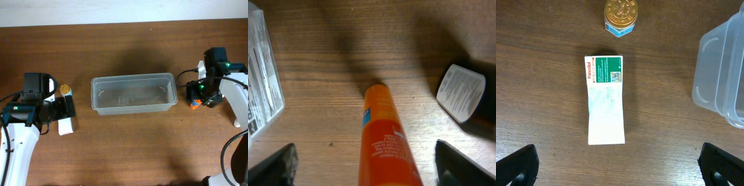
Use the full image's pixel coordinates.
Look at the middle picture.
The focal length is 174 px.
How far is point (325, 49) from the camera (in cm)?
16.9
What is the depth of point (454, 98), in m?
0.137
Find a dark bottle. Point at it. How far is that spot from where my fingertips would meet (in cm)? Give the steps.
Where the fingertips would meet: at (358, 152), depth ≈ 9.5 cm
Dark bottle: at (470, 98), depth ≈ 12.0 cm
Ahead = object depth - fingertip depth = 12.0 - 9.5 = 2.5 cm
Right of the fingertips ≈ 7.8 cm
Down from the fingertips ≈ -2.9 cm
Distance = √(ahead² + right² + down²) = √(2.5² + 7.8² + (-2.9)²) = 8.7 cm
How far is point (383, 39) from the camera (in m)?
0.162
